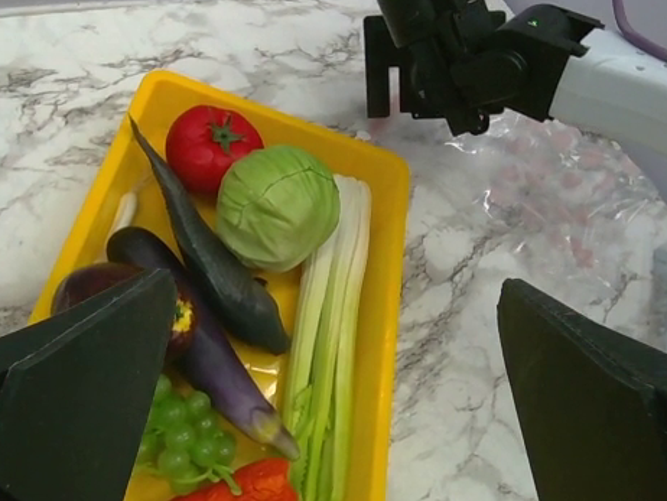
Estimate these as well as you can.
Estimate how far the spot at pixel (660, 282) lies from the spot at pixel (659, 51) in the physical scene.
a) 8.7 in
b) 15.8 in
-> b
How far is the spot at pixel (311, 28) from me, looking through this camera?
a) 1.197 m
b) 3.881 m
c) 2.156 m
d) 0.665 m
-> d
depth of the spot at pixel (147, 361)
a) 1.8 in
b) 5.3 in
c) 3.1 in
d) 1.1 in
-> b
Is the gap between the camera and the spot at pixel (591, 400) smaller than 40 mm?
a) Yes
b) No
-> b
